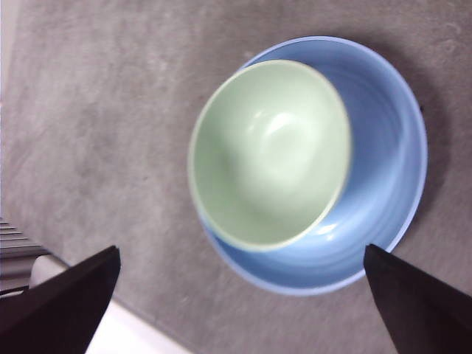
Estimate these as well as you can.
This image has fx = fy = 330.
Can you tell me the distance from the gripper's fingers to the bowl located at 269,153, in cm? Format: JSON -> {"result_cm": 18.3}
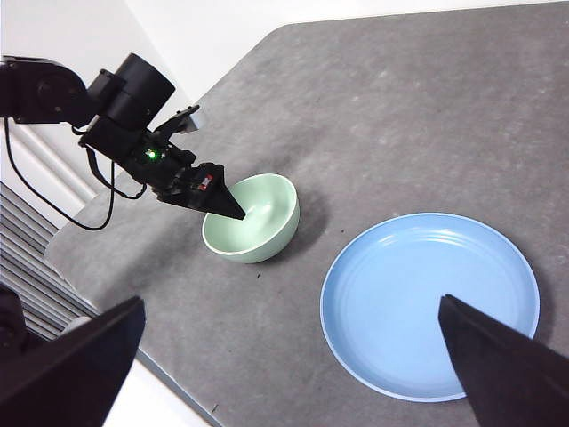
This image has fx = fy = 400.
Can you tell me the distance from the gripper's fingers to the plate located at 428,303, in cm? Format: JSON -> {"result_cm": 31.0}
